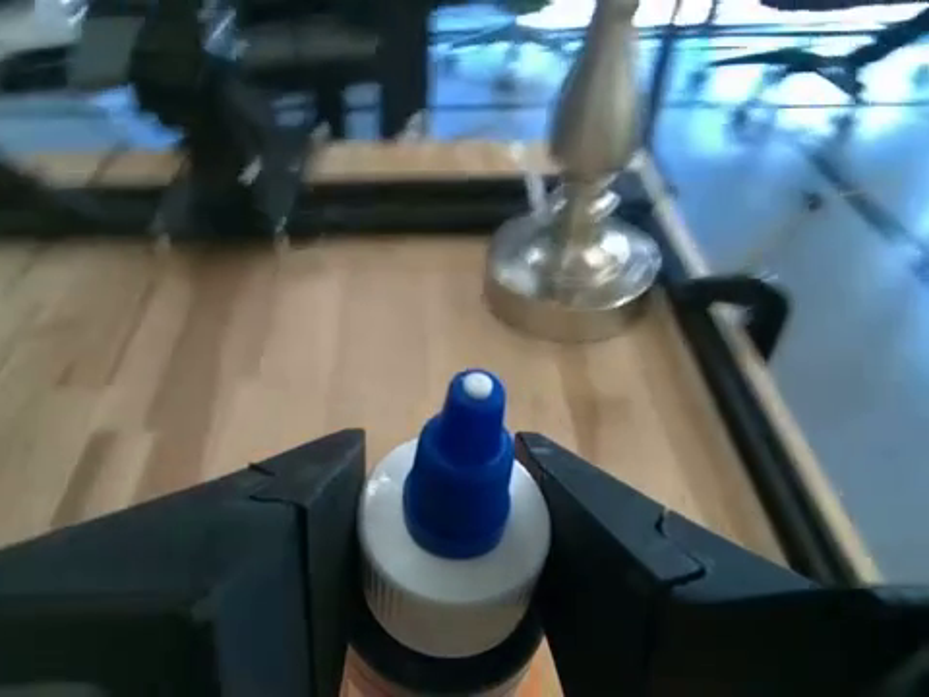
In the hand cam, gripper up or down to aim squarely at the blue-tipped cap at 463,457?
Answer: up
depth of the blue-tipped cap at 463,457
I need it in cm. Roughly is fine. Spell it out.
Answer: seven centimetres
